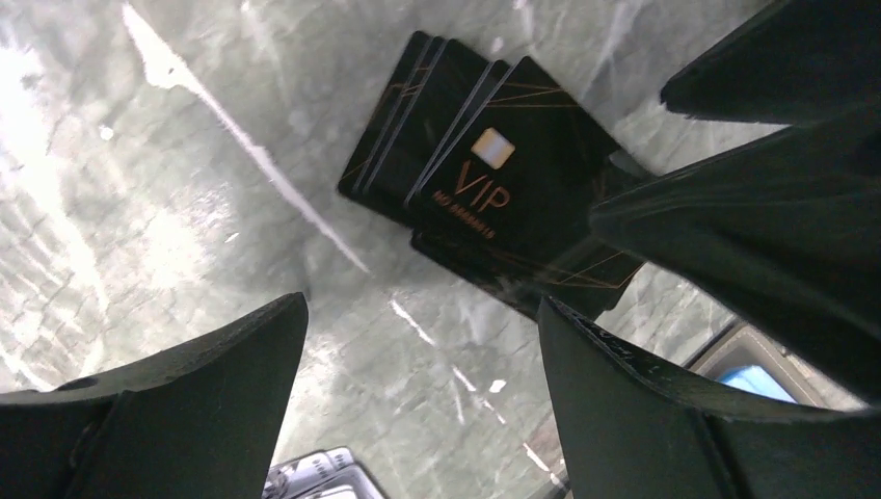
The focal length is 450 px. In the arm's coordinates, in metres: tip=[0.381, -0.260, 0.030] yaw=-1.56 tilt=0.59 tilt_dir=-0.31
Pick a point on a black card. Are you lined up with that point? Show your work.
Black card: at (512, 187)
Going straight down, the gripper lands at: (414, 286)
Offset right in the picture ≈ 0.031 m
Offset up in the picture ≈ 0.038 m
Picture right, in the arm's axes = (cos(yaw), sin(yaw)) = (cos(-1.56), sin(-1.56)) = (0.011, -1.000)
Picture up, in the arm's axes = (-sin(yaw), cos(yaw)) = (1.000, 0.011)
Move = offset right · picture right + offset up · picture up = 0.031 · (0.011, -1.000) + 0.038 · (1.000, 0.011) = (0.038, -0.031) m
New position = tip + move = (0.381, -0.260) + (0.038, -0.031) = (0.419, -0.291) m
Length of the move = √(0.038² + (-0.031)²) = 0.049 m
Lined up (within 0.02 m)? 0.049 ≥ 0.02, so no
